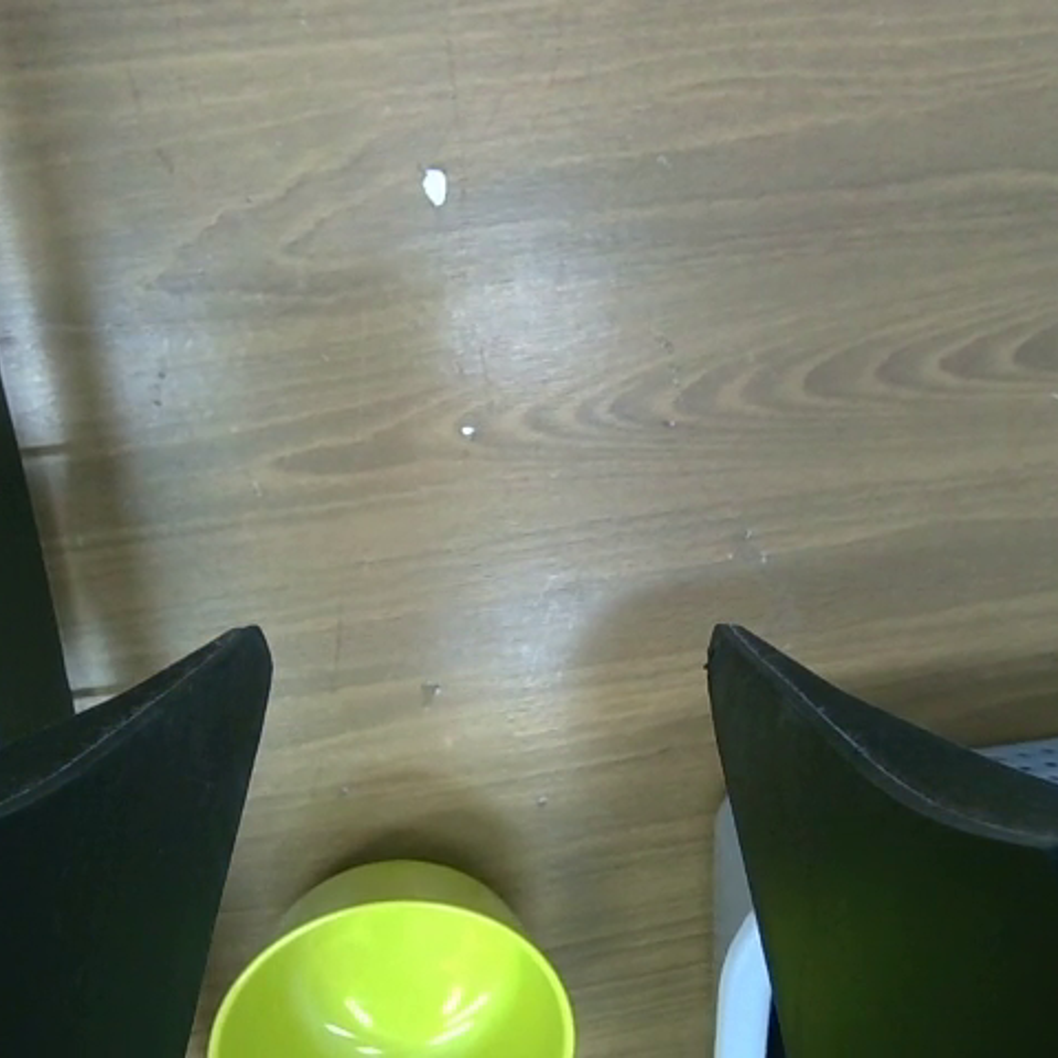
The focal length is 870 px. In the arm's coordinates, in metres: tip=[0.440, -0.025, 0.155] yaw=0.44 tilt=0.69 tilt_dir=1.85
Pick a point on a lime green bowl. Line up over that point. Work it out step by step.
Lime green bowl: at (397, 959)
Where the gripper would land: (446, 515)
Error right in the image ≈ -0.023 m
Error up in the image ≈ -0.162 m
Image right, in the arm's axes = (cos(yaw), sin(yaw)) = (cos(0.44), sin(0.44)) = (0.905, 0.426)
Image up, in the arm's axes = (-sin(yaw), cos(yaw)) = (-0.426, 0.905)
Move = error right × image right + error up × image up = -0.023 × (0.905, 0.426) + (-0.162) × (-0.426, 0.905) = (0.048, -0.156) m
New position = tip + move = (0.440, -0.025) + (0.048, -0.156) = (0.488, -0.181) m
Length of the move = √(0.048² + (-0.156)²) = 0.163 m
Lined up already (within 0.02 m)? 0.163 ≥ 0.02, so no
